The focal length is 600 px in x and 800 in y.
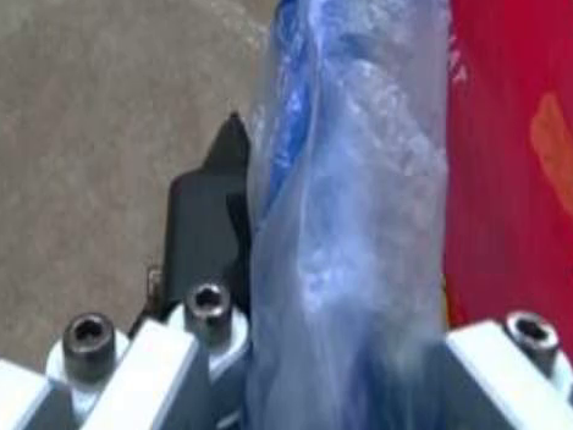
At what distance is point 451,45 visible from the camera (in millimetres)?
101

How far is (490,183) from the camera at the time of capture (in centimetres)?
10.8

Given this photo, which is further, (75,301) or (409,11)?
(75,301)

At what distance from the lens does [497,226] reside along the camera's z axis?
4.31 inches

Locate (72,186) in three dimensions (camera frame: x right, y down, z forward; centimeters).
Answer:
(-19.7, -2.0, 52.5)

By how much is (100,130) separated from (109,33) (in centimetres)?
12.9

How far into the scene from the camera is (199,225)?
0.111 metres

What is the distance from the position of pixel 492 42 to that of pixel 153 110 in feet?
1.764

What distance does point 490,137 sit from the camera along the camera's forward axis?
106 mm

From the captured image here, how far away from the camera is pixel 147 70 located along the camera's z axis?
63.8cm

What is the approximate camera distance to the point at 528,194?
0.108m

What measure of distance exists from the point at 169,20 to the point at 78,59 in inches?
4.96

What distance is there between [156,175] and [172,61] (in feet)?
0.472

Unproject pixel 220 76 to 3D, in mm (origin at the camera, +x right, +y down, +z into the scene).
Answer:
(-76, -118, 664)

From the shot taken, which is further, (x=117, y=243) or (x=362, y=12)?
(x=117, y=243)

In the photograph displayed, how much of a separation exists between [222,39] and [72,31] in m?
0.177

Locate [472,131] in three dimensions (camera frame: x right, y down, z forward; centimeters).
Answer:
(3.1, -1.1, 10.5)

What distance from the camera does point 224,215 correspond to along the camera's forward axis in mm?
113

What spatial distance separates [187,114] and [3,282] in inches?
9.34

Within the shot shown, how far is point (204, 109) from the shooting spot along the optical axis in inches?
24.77
